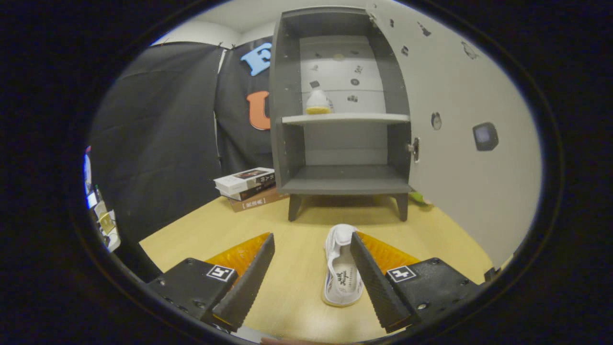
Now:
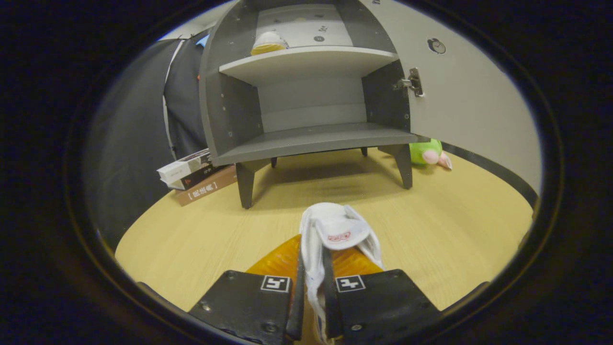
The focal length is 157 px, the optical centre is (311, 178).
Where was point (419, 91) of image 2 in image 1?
[416, 157]
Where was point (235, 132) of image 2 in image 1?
[290, 169]
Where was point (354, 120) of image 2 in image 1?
[377, 163]
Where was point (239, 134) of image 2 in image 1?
[292, 170]
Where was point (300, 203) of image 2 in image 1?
[328, 222]
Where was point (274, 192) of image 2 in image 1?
[310, 212]
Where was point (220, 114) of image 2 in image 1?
[282, 157]
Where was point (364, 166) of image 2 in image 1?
[378, 201]
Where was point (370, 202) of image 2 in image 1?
[373, 227]
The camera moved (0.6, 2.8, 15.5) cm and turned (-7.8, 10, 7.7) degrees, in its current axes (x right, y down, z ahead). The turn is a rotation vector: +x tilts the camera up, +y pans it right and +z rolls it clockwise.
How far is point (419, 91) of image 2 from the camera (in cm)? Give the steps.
Same point in image 1: (416, 157)
Lens distortion: too large to triangulate
Estimated depth ≈ 16.3 cm
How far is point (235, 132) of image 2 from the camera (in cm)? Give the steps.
Same point in image 1: (290, 169)
Lens distortion: too large to triangulate
Estimated depth ≈ 28.7 cm
